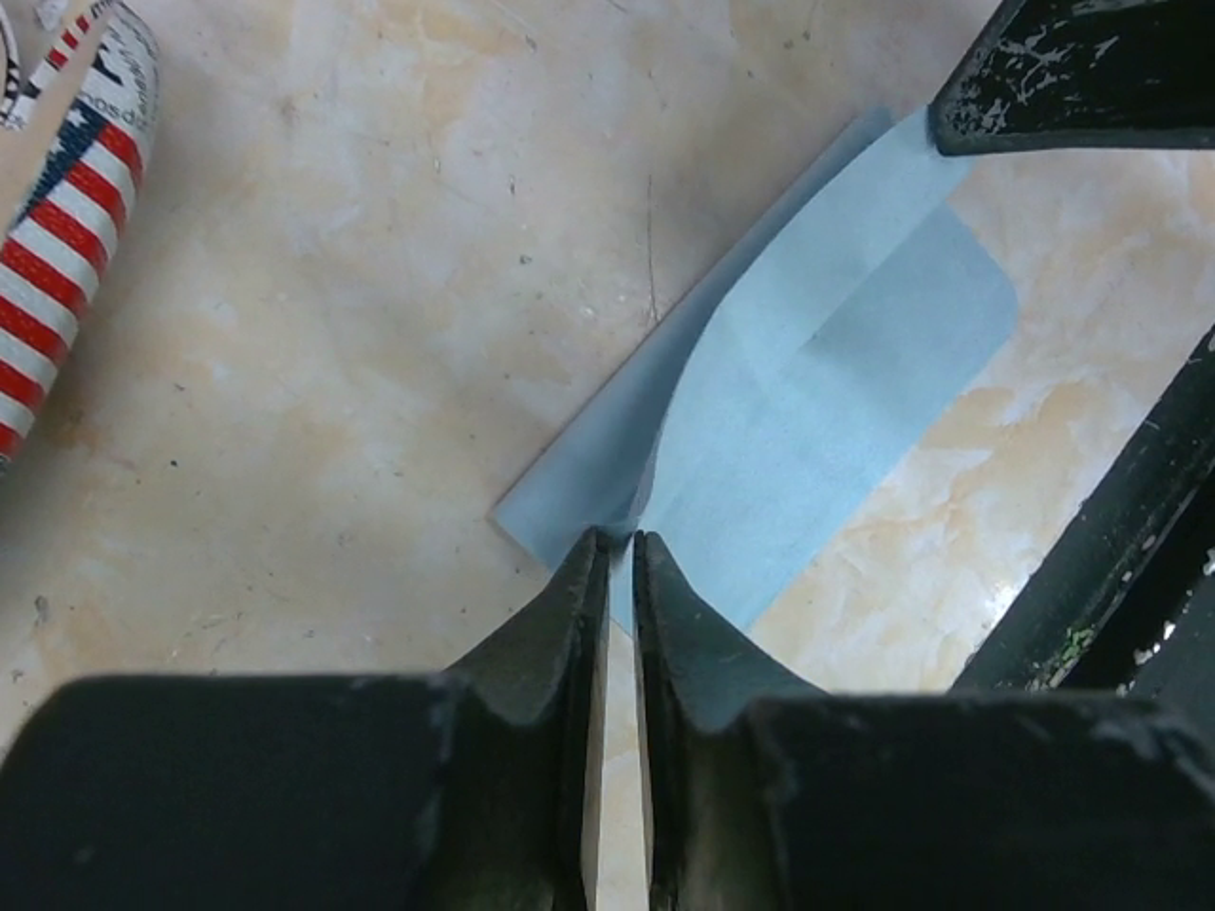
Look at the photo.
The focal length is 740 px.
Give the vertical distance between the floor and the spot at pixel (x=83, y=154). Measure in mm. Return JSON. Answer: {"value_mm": 51}
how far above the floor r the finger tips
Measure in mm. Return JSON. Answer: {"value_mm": 30}
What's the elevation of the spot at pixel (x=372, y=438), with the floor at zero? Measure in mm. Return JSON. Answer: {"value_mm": 0}
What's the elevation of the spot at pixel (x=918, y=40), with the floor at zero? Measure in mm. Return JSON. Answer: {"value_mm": 0}
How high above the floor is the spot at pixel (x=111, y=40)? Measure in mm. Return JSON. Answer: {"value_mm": 49}
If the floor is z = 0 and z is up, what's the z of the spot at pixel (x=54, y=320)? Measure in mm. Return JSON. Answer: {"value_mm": 47}
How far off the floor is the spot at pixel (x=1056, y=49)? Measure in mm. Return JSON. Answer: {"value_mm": 57}
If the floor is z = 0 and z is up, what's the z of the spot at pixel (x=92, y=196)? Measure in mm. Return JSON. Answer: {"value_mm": 49}
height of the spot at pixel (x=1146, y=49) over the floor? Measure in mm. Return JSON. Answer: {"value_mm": 68}
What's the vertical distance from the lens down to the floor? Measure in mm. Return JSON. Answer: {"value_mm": 176}
